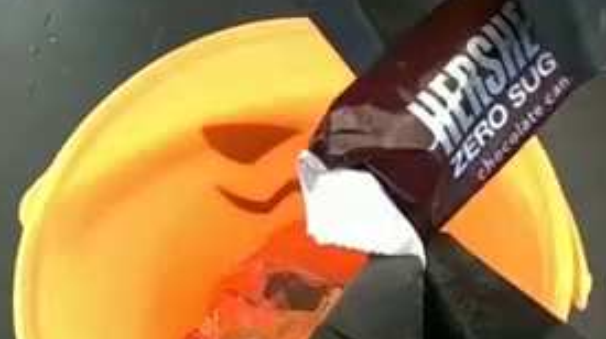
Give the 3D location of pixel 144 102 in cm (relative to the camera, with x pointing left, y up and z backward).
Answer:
(4.9, 2.1, -22.4)

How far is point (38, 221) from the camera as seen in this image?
0.203m

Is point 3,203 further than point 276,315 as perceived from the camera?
Yes

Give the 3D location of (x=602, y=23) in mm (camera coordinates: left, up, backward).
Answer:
(-41, 20, -95)

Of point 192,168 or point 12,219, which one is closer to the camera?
point 192,168

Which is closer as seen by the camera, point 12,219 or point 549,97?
point 549,97

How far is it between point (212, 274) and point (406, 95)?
205mm

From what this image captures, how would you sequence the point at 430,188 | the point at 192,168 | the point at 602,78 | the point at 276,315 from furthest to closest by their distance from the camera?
the point at 602,78 → the point at 276,315 → the point at 192,168 → the point at 430,188

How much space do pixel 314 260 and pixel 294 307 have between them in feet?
0.076

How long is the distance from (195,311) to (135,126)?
0.089 m

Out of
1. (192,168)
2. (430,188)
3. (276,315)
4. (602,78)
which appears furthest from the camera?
(602,78)

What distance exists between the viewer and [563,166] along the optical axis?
0.310 m

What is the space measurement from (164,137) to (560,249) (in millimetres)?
131

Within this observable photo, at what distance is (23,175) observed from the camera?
1.146ft

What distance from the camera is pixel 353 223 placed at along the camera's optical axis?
98 millimetres

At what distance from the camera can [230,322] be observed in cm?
28.2

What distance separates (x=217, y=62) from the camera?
0.748ft

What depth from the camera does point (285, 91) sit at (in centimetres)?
24.4

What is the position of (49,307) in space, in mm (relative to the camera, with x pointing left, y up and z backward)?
(69, -38, -201)

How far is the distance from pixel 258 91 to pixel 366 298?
6.62 inches

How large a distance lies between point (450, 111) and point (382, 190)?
1.5 cm

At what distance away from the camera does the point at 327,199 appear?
0.098m

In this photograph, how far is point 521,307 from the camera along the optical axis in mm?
78
